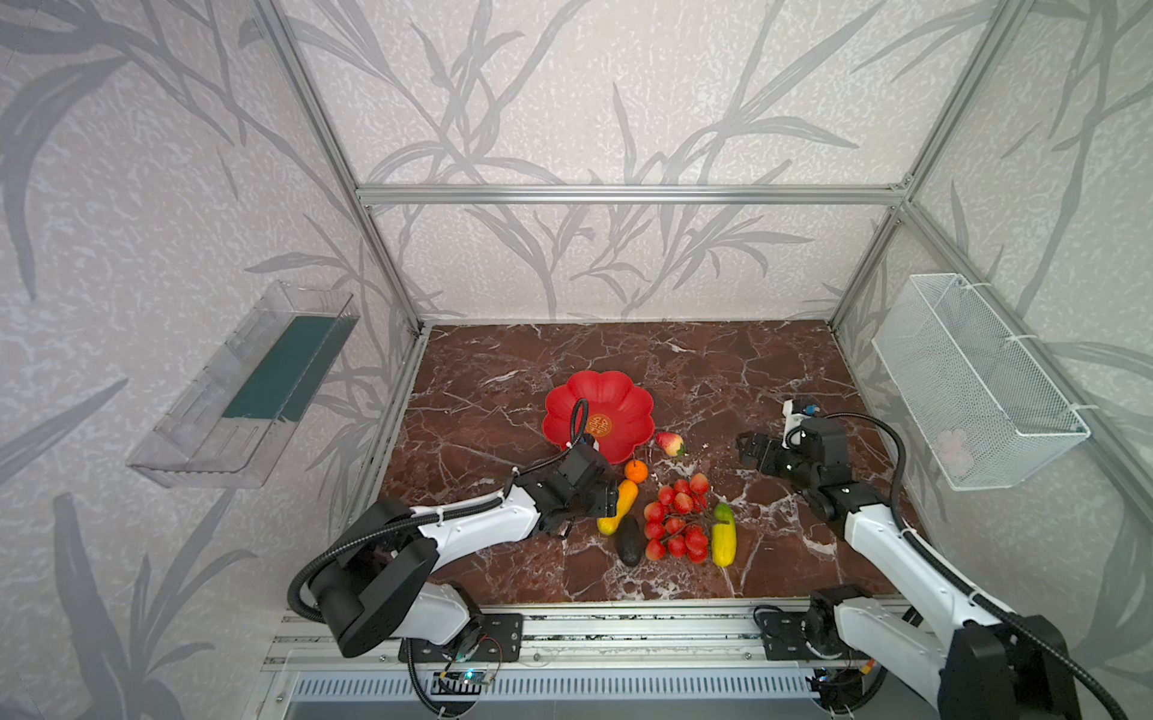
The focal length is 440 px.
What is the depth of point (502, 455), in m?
0.98
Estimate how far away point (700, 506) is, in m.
0.85
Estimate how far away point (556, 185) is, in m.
0.97
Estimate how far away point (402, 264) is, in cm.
111.6
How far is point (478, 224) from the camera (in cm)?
104.1
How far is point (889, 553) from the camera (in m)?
0.53
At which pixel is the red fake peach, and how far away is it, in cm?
(673, 444), 94.9 cm
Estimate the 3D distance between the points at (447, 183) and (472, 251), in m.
0.18
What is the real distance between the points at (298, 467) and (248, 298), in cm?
32.1
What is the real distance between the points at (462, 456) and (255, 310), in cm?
46.9
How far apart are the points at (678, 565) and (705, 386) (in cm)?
43.8
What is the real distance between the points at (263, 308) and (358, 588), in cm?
53.4
